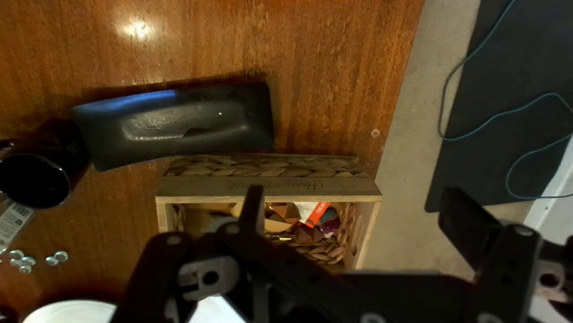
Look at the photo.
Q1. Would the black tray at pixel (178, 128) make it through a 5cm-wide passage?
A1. nope

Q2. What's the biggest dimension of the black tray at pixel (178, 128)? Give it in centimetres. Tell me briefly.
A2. Around 25.3cm, longest side.

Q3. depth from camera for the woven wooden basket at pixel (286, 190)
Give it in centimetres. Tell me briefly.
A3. Estimated at 43.7cm.

